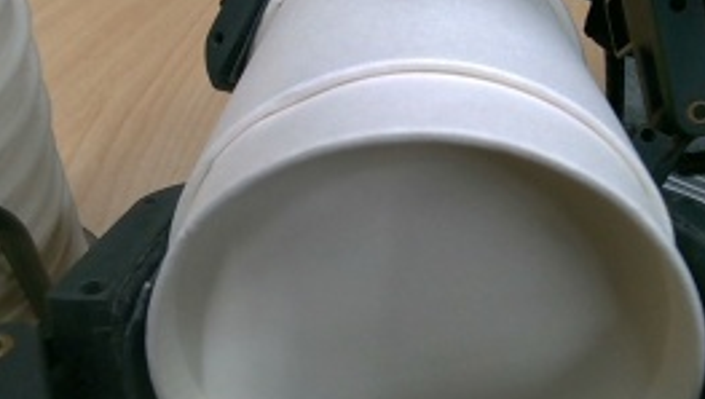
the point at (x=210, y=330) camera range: 3.0in.
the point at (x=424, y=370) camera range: 3.0in.
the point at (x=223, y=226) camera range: 2.6in.
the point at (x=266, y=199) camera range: 2.6in.
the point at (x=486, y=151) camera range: 2.5in.
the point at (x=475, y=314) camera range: 2.8in.
